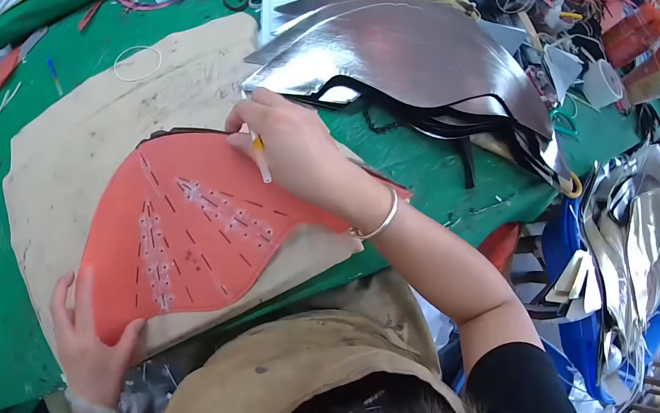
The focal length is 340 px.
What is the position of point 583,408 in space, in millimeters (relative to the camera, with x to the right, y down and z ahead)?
(1147, 830, 960)

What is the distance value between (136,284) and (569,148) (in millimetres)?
685

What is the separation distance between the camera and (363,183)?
25.9 cm

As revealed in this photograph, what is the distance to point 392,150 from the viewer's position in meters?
0.425

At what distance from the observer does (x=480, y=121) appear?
1.328ft

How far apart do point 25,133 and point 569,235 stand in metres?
0.903

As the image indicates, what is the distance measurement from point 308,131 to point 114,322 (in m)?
0.265

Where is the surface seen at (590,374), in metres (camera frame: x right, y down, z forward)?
(0.529, 0.307, 0.454)

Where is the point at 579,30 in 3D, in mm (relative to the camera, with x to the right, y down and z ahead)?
(570, -423, 531)

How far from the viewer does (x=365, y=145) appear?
0.419 meters

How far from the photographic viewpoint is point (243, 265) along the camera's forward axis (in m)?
0.332

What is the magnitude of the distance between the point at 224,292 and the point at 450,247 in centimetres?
22.7

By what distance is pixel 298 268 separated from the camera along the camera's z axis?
34.7 cm

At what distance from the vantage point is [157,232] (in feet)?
1.008

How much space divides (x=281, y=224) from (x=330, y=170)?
0.109 meters

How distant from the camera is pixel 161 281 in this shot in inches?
12.27

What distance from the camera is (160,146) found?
295 millimetres
